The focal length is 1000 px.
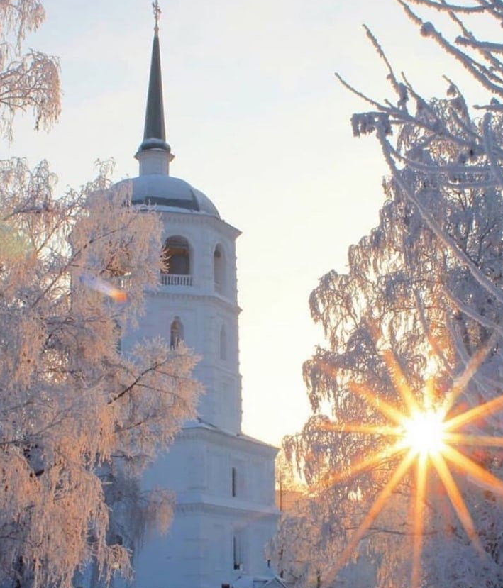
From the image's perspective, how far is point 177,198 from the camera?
1646 inches

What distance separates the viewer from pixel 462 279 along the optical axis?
645 inches

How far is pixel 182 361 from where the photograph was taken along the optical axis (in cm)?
1650

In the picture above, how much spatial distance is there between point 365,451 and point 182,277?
2397 centimetres

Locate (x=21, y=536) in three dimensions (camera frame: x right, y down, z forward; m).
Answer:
(-2.98, 3.14, 12.96)

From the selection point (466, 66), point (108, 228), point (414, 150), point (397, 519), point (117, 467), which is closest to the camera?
point (466, 66)

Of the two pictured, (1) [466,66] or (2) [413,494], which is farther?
(2) [413,494]

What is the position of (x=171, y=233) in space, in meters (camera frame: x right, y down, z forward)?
(-3.24, -2.44, 40.58)

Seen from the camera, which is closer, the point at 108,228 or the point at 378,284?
the point at 108,228

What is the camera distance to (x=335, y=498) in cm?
1759

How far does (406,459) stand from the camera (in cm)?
1694

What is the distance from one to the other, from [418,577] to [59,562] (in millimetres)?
6265

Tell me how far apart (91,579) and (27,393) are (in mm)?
17318

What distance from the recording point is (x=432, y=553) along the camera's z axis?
51.7 ft

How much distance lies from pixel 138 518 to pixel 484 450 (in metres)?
13.7

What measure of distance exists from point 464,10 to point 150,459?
15.6 m

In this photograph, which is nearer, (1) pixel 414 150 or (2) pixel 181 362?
(1) pixel 414 150

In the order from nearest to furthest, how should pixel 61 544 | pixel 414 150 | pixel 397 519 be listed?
pixel 414 150, pixel 61 544, pixel 397 519

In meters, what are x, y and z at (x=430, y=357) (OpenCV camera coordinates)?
(3.07, 1.09, 17.09)

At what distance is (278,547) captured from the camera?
1835cm

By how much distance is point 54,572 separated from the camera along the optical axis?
1288 cm

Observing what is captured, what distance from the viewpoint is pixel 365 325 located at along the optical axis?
61.0ft

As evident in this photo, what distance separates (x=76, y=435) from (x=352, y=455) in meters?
6.42
